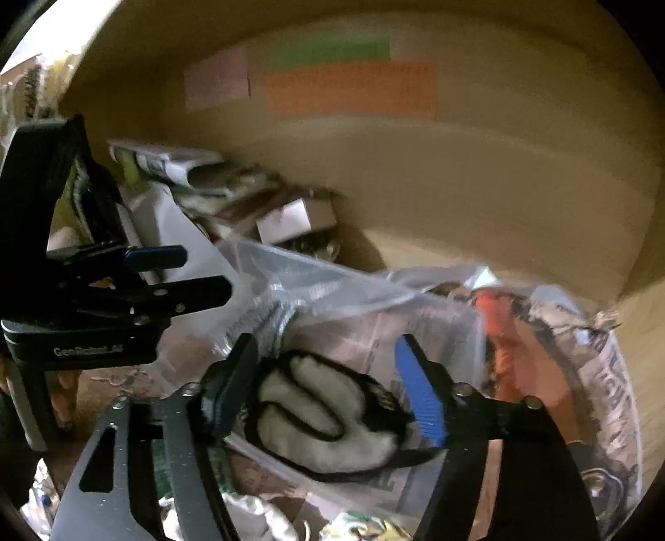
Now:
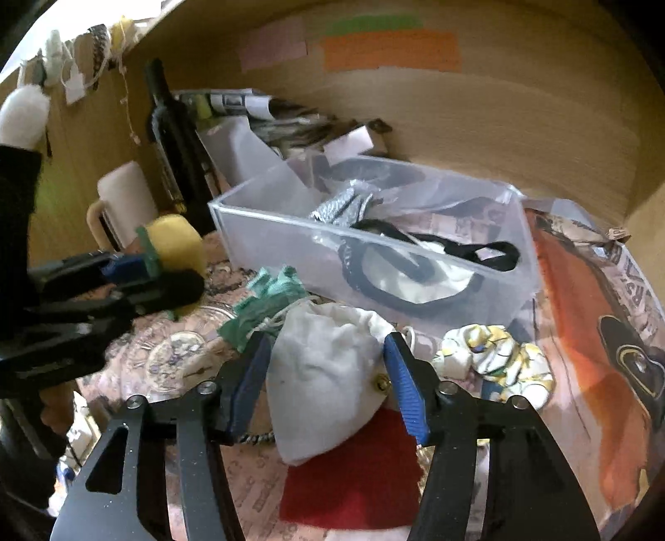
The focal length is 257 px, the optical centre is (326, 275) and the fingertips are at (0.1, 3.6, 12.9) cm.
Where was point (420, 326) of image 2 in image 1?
[322, 494]
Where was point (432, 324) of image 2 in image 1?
[334, 494]
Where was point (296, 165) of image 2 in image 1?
[225, 247]
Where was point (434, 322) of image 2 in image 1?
[335, 492]
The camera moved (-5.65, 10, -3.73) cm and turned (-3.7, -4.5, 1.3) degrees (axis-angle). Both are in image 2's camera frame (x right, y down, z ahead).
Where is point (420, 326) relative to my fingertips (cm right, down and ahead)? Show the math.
In image 1: (322, 494)
Lens distortion: too large to triangulate
Depth ≈ 17.6 cm
Right of the camera ≈ 6.8 cm
Down from the camera ≈ 3.7 cm
From the fingertips = (right, down, depth) − fingertips = (6.8, 3.7, 17.6) − (0.1, 3.6, 12.9) = (6.7, 0.1, 4.7) cm
Would closing now pinch that exact spot? no
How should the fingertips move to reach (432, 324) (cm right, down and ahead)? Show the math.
In image 1: (334, 494)
Lens distortion: too large to triangulate
Depth ≈ 16.9 cm
Right of the camera ≈ 7.5 cm
Down from the camera ≈ 3.4 cm
From the fingertips = (right, down, depth) − fingertips = (7.5, 3.4, 16.9) − (0.1, 3.6, 12.9) = (7.4, -0.2, 4.0) cm
Would closing now pinch that exact spot? no
